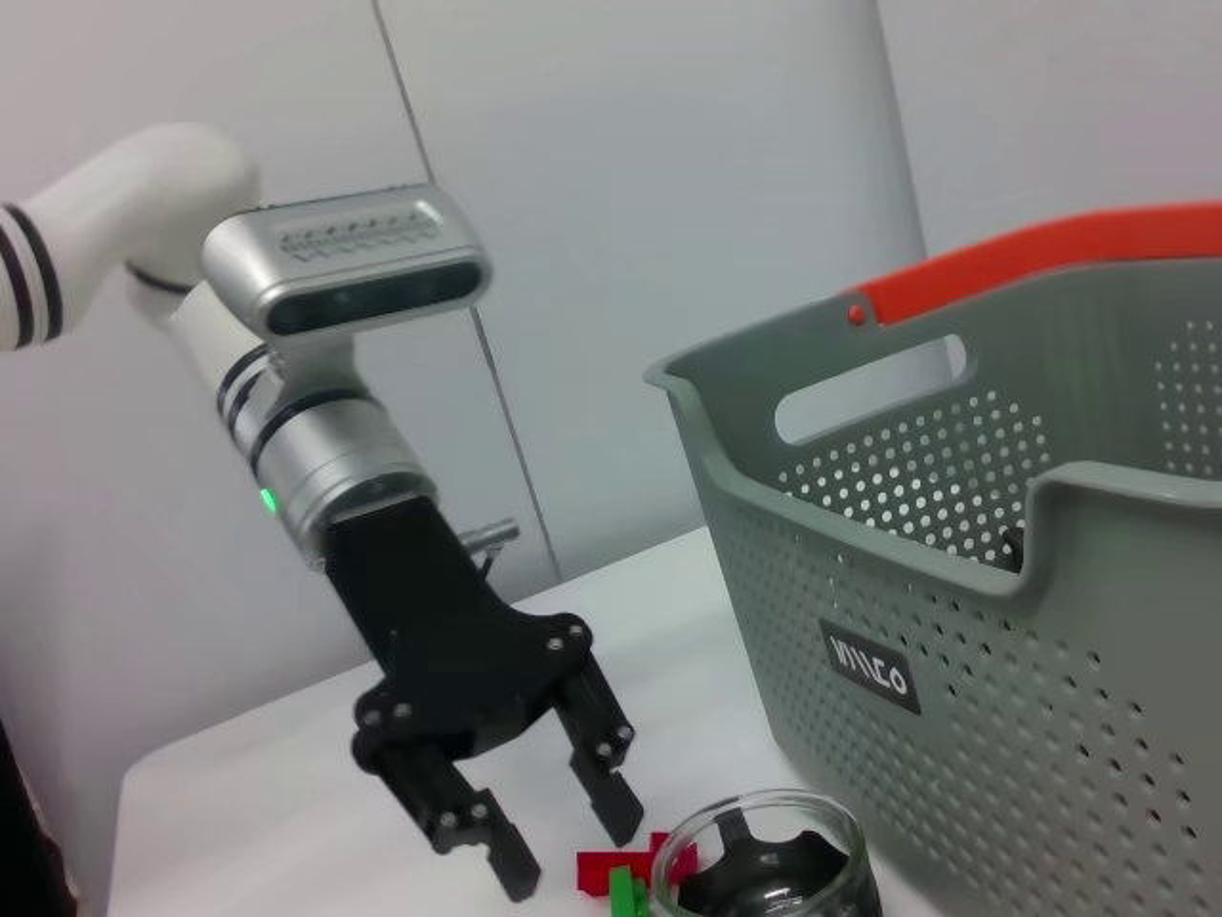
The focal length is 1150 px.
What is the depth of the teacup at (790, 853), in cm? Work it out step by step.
Physical size ~ 7.8 cm
Edge pixels: (657, 853), (867, 853)
Size in the image = 867 - 657 = 210 px
Distance from the camera = focal length * physical size / size in the image = 1150 * 7.8 / 210 = 42.7 cm
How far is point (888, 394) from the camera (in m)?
0.951
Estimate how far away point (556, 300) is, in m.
0.865
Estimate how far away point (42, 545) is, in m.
0.781
